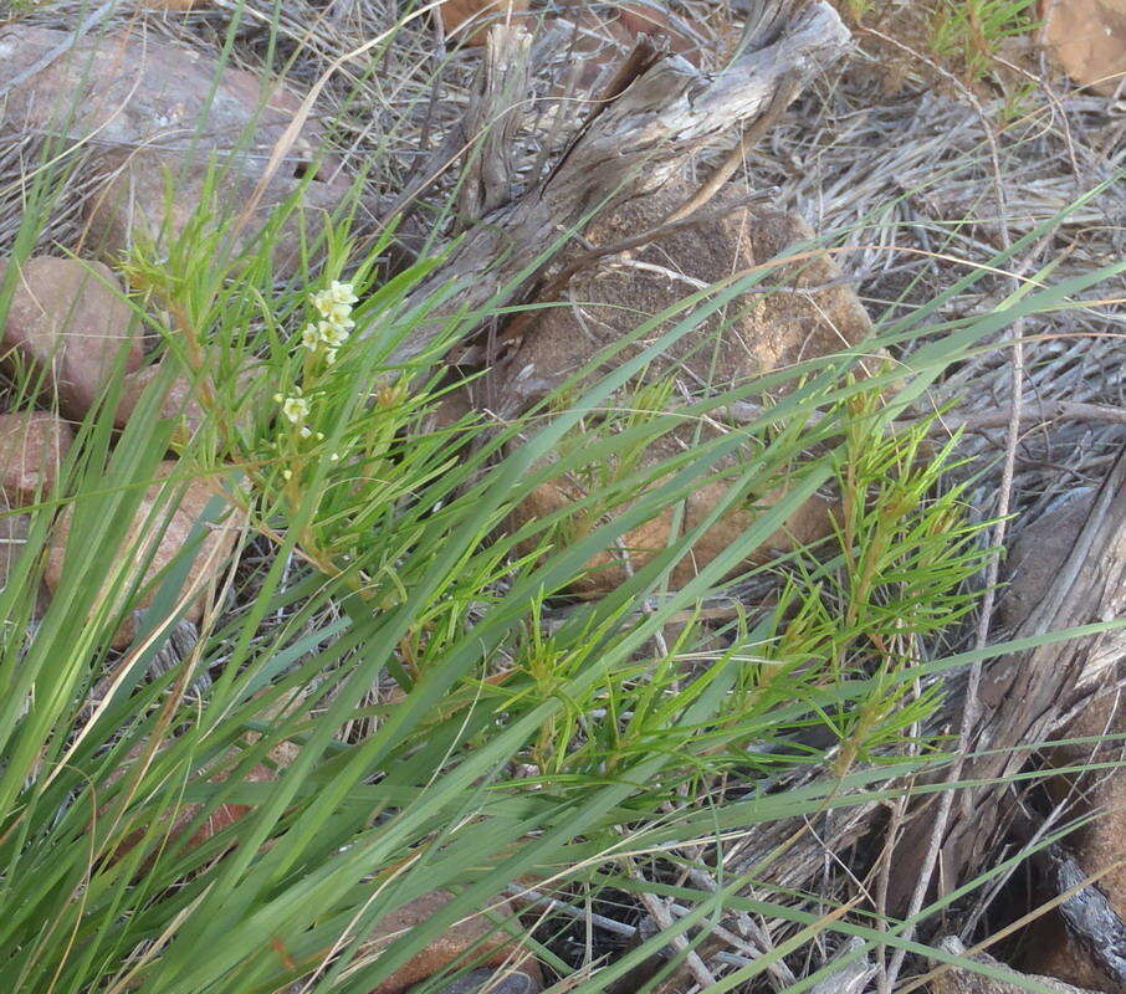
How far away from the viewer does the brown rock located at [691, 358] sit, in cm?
49.9 centimeters.

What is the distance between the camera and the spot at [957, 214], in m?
0.560 meters.

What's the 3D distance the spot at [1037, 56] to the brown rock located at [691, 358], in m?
0.211 meters.

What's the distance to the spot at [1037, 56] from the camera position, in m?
0.617 meters.

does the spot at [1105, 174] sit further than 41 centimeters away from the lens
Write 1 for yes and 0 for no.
1

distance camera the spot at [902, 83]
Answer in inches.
23.6 inches.

